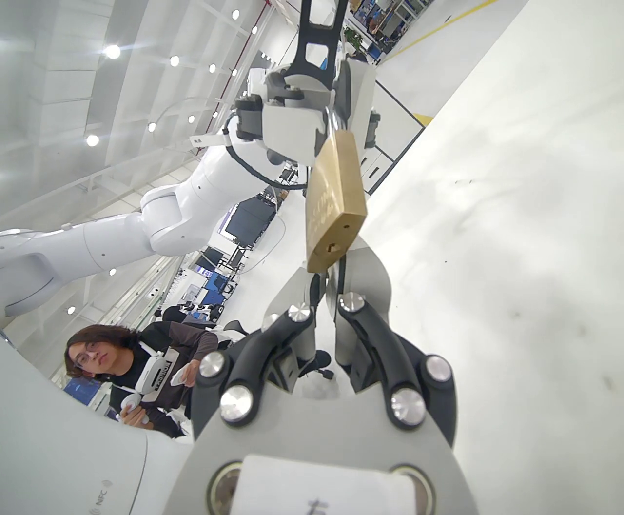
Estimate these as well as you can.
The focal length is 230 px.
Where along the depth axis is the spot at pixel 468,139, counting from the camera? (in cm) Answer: 31.7 centimeters
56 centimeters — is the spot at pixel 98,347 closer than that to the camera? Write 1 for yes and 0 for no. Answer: 0
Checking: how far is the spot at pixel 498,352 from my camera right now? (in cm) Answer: 16.0 centimeters
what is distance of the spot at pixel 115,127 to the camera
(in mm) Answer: 3645 millimeters
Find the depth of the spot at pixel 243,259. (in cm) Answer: 521.7 centimeters
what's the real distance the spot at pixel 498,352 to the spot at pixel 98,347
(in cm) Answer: 133.6 centimeters
